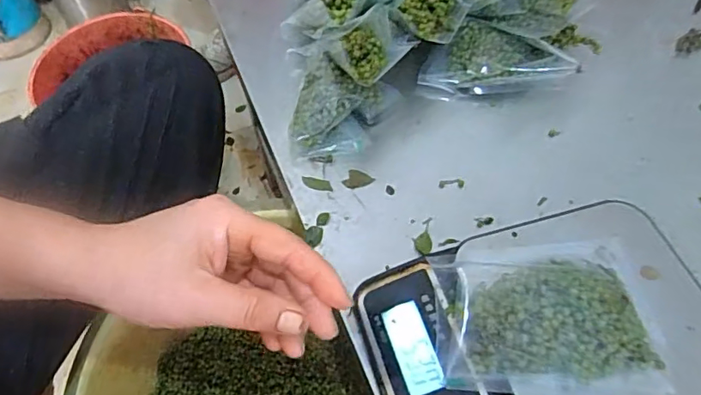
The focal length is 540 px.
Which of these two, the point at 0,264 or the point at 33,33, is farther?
the point at 33,33

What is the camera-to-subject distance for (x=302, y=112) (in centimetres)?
47.1

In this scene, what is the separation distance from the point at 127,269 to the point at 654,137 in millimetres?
457

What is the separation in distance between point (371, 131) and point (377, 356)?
0.209 meters

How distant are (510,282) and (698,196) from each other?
0.235 metres

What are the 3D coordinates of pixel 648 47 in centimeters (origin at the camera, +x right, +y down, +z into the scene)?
(29.6, -15.0, 55.6)

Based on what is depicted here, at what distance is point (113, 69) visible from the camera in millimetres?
475

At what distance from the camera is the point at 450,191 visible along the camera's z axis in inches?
18.33

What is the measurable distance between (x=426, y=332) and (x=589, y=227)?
5.34 inches

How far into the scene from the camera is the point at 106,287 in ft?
0.907

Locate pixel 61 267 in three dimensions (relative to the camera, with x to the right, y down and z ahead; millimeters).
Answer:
(-155, 38, 278)

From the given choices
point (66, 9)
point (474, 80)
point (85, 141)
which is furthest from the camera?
point (66, 9)

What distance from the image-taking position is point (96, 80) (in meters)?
0.473

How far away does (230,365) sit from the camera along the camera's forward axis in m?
0.562

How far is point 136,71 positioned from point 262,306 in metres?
0.298

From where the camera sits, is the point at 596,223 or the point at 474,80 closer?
the point at 596,223

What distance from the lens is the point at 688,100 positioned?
1.715ft

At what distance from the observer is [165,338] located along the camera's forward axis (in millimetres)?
584

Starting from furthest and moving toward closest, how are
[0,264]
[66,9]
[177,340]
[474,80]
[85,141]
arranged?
1. [66,9]
2. [177,340]
3. [474,80]
4. [85,141]
5. [0,264]

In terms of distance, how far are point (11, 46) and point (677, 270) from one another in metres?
1.310

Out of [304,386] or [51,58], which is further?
[51,58]

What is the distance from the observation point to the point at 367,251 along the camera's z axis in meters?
0.432

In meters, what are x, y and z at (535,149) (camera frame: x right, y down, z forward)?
(0.166, -0.043, 0.495)
